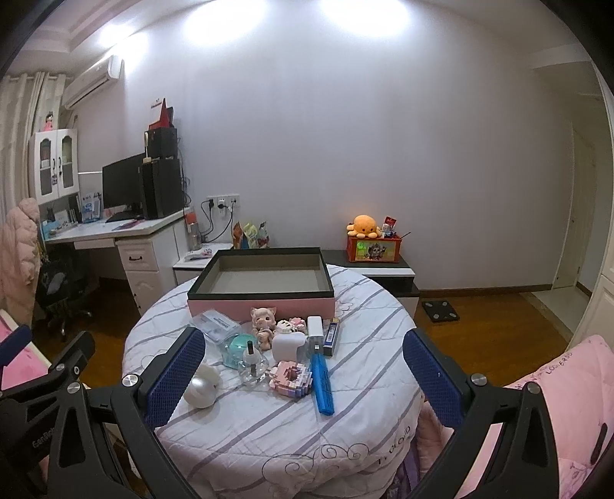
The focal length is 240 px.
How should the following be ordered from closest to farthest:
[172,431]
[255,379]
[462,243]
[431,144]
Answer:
1. [172,431]
2. [255,379]
3. [431,144]
4. [462,243]

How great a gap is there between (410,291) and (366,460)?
126.6 centimetres

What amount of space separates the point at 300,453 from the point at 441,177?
1747 mm

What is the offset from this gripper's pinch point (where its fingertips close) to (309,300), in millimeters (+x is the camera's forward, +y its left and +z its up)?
(295, -11, -30)

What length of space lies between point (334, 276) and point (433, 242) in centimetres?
134.5

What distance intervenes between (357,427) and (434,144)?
5.593 ft

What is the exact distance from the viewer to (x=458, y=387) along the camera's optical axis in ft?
0.197

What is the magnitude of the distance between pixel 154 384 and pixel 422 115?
5.879 ft

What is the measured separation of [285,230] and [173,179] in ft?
2.797

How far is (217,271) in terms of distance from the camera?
59.6 cm

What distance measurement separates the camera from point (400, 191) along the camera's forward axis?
1458 millimetres

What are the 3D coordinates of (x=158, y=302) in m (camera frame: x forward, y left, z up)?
(0.481, 0.340, -0.092)

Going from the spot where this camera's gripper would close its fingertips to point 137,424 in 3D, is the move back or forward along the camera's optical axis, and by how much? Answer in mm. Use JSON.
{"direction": "back", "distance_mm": 87}

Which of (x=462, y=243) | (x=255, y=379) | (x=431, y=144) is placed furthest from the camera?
(x=462, y=243)

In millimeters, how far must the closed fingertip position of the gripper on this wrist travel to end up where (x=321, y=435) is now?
190

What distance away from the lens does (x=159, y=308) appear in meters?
0.450

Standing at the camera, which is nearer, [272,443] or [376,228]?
[272,443]

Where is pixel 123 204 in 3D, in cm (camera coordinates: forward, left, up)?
(138.8, 136.4, 45.4)

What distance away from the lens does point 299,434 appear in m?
0.225

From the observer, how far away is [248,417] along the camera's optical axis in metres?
0.244

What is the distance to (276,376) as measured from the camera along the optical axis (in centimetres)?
29.2

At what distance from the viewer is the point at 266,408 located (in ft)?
0.849

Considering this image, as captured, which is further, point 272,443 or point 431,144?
point 431,144

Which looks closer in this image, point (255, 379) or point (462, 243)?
point (255, 379)

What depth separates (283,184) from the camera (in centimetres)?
148.3

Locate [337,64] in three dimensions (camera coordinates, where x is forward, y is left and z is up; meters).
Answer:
(1.134, -0.230, 1.309)

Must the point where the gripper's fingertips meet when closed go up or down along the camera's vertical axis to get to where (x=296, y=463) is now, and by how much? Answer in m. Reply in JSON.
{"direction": "down", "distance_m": 0.185}
